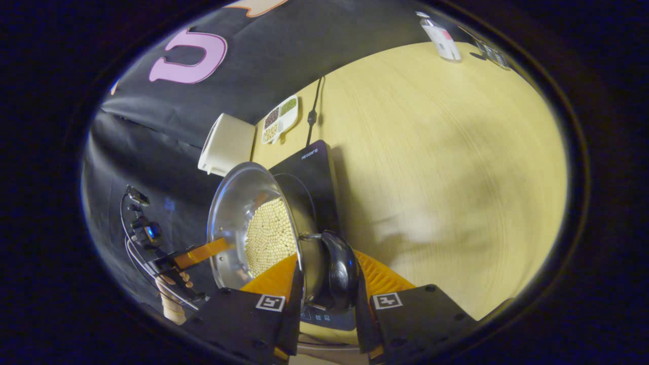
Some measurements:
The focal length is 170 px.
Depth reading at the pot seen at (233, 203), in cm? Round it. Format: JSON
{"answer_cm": 27}

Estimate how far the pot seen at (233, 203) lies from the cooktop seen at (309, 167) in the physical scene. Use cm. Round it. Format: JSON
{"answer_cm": 16}

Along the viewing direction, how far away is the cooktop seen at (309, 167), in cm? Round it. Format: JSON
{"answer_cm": 26}

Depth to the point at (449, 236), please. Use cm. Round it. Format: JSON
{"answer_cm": 16}

